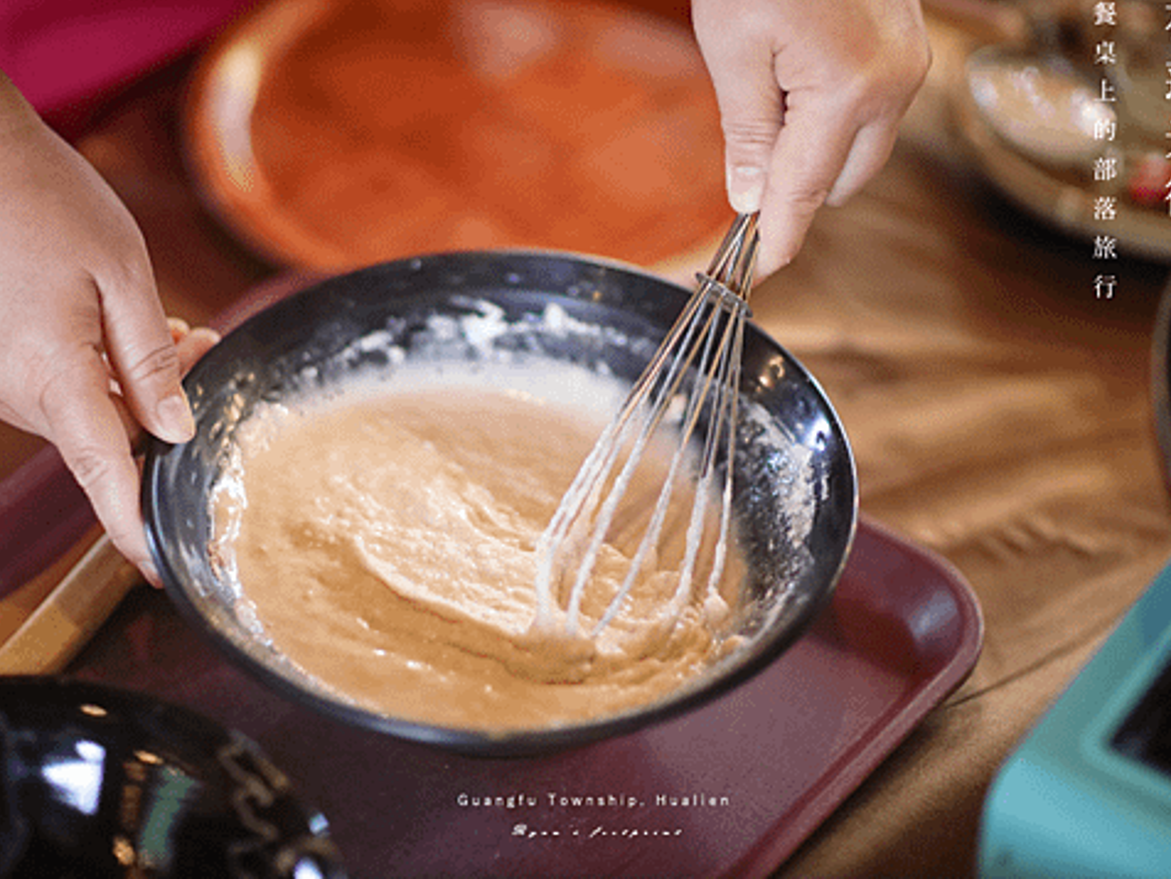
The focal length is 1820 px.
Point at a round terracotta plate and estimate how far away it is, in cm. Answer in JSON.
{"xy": [466, 102], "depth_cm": 83.1}
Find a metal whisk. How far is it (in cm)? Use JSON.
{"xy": [633, 429], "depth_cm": 59.7}
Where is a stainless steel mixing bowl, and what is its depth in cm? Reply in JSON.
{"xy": [503, 331], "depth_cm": 61.7}
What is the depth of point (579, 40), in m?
0.875
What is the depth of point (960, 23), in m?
0.886
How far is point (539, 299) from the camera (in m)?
0.613
